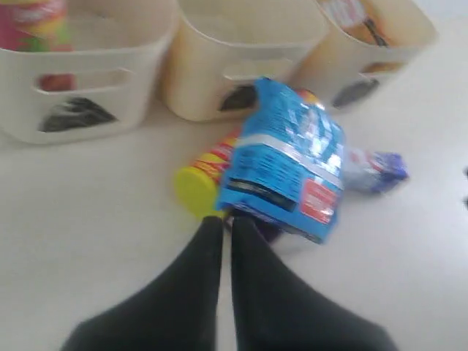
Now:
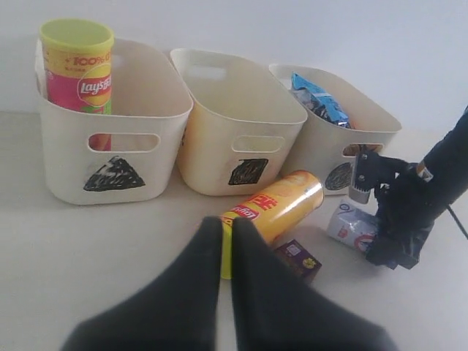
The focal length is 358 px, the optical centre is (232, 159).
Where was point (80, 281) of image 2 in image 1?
[54, 245]
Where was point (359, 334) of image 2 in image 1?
on the gripper
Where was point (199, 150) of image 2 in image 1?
[183, 75]
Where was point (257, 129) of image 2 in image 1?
[257, 53]
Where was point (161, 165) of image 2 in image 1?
[137, 98]
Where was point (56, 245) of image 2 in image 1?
[20, 201]
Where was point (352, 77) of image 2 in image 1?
out of view
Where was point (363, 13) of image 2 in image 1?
out of view
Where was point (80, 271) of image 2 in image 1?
[52, 233]
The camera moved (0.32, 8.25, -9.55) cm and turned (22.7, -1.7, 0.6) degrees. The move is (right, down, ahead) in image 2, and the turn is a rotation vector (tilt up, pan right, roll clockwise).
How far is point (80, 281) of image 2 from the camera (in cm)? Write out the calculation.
Same point in image 1: (54, 245)
Lens distortion: small
With the camera's turn undone = (54, 245) rotated by (-22.7, 1.7, -0.6) degrees = (34, 420)
Shift in y = 420 - 281 = 139 px
Pixels from centre = 420 - 159 = 261 px
Depth = (focal length · move down - pixels from centre · move ahead) / shift = (358 · 8.25 - 261 · (-9.55)) / 139 = (2953.5 - (-2492.55)) / 139 = 5446.05 / 139 = 39.2 cm
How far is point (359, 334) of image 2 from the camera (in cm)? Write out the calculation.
Same point in image 1: it moves with the camera, so can't triangulate
Depth by eye ≈ 5.0 cm
